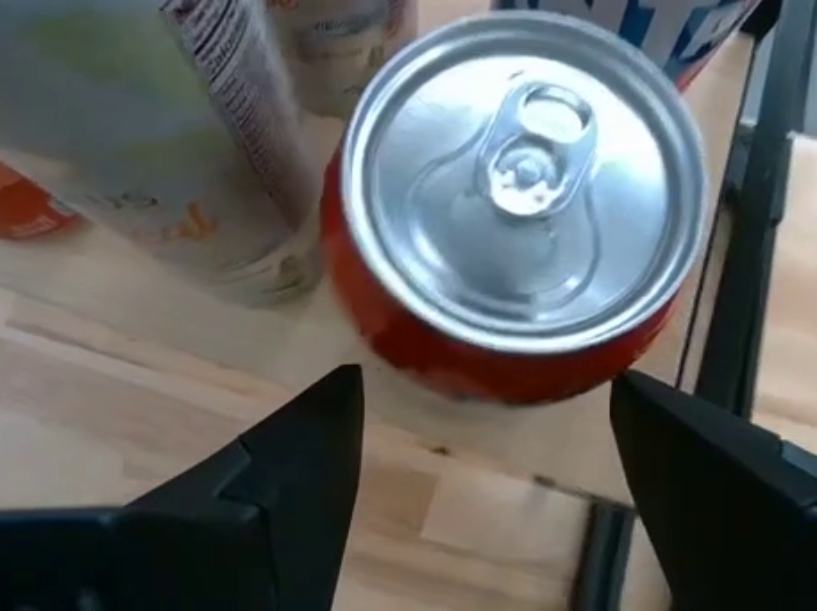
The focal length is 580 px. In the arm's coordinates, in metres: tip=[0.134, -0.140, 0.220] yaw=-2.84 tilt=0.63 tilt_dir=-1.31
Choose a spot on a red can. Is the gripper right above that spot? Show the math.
Red can: at (513, 200)
Where the gripper would land: (505, 388)
Gap right in the image ≈ -0.002 m
Gap up in the image ≈ 0.025 m
Image right, in the arm's axes = (cos(yaw), sin(yaw)) = (cos(-2.84), sin(-2.84)) = (-0.955, -0.297)
Image up, in the arm's axes = (-sin(yaw), cos(yaw)) = (0.297, -0.955)
Move = gap right × image right + gap up × image up = -0.002 × (-0.955, -0.297) + 0.025 × (0.297, -0.955) = (0.009, -0.023) m
New position = tip + move = (0.134, -0.140) + (0.009, -0.023) = (0.143, -0.163) m
Length of the move = √(0.009² + (-0.023)²) = 0.025 m
Lined up (within 0.02 m)? 0.025 ≥ 0.02, so no
